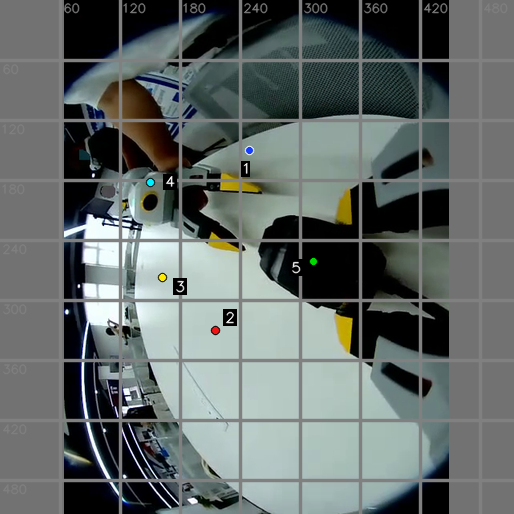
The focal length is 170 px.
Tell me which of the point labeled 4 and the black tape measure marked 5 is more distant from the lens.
The point labeled 4
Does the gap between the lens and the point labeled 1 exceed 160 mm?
Yes
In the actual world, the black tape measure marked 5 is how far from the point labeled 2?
About 252 mm
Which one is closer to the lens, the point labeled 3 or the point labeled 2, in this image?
The point labeled 2
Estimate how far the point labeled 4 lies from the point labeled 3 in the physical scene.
About 475 mm
